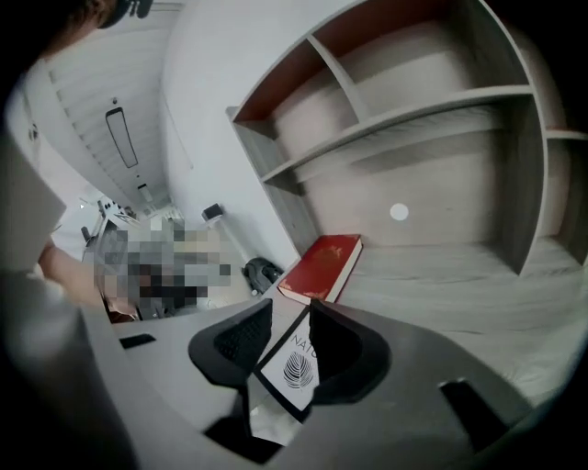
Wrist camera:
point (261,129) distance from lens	401 millimetres.
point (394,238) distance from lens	367 millimetres.
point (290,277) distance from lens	405 millimetres.
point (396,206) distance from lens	321 millimetres.
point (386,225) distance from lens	367 millimetres.
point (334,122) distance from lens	303 millimetres.
